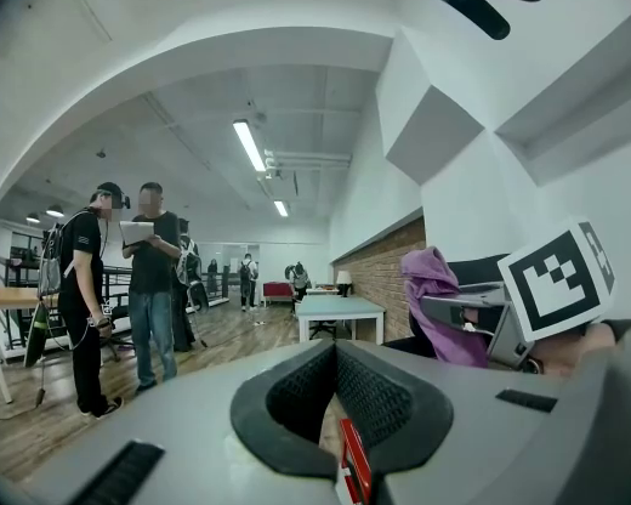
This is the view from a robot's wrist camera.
point <346, 135> rearward offset from point <414, 361>: 235 cm
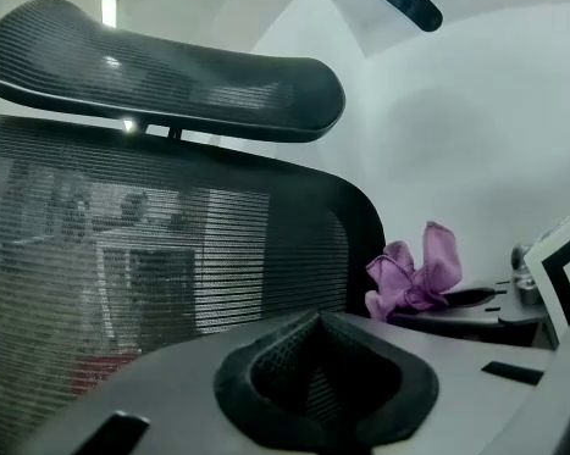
point <477, 227> rearward offset from point <331, 323>: 10 cm
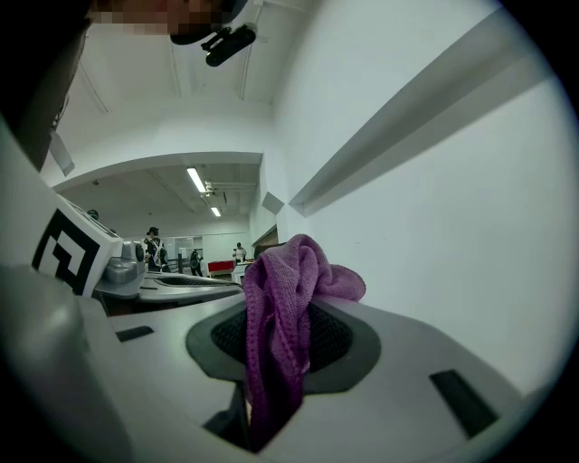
point <272, 136> rearward offset from point <228, 300>: 144 cm
